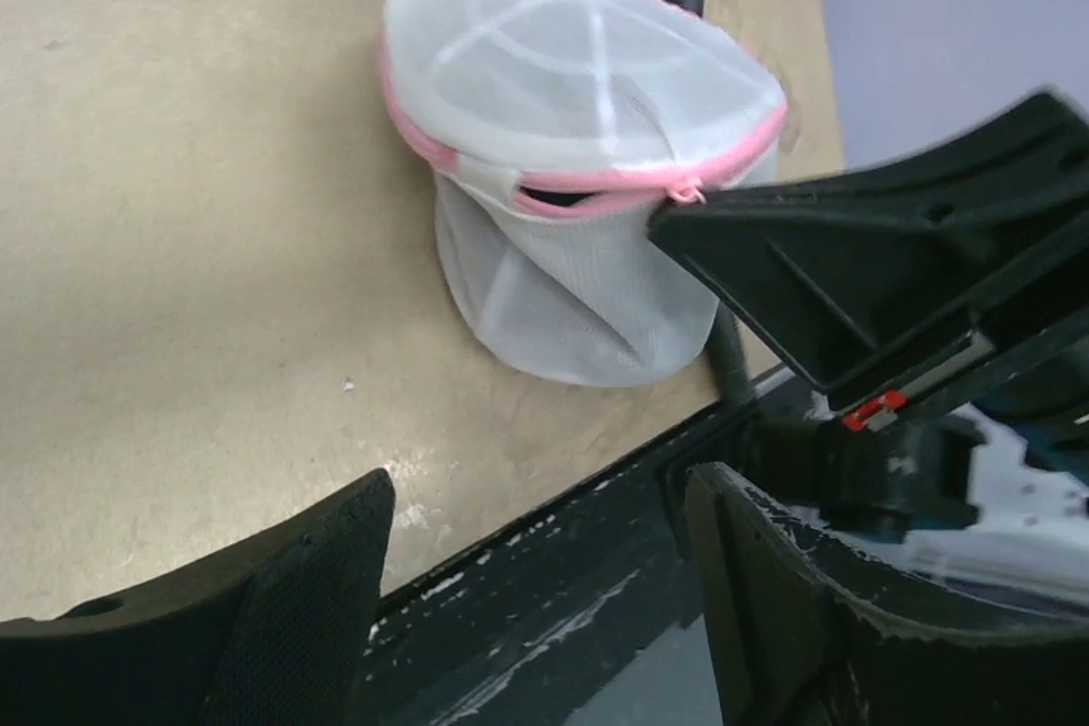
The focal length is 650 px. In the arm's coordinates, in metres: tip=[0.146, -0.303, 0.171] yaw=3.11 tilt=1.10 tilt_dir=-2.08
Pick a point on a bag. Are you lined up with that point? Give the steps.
Bag: at (581, 106)
Spot straight below the gripper: (300, 451)
Error right in the picture ≈ 0.035 m
Error up in the picture ≈ 0.112 m
Picture right, in the arm's axes = (cos(yaw), sin(yaw)) = (cos(3.11), sin(3.11)) = (-1.000, 0.032)
Picture up, in the arm's axes = (-sin(yaw), cos(yaw)) = (-0.032, -1.000)
Move = error right · picture right + error up · picture up = 0.035 · (-1.000, 0.032) + 0.112 · (-0.032, -1.000) = (-0.039, -0.111) m
New position = tip + move = (0.146, -0.303) + (-0.039, -0.111) = (0.107, -0.414) m
Length of the move = √((-0.039)² + (-0.111)²) = 0.118 m
Lined up (within 0.02 m)? 0.118 ≥ 0.02, so no
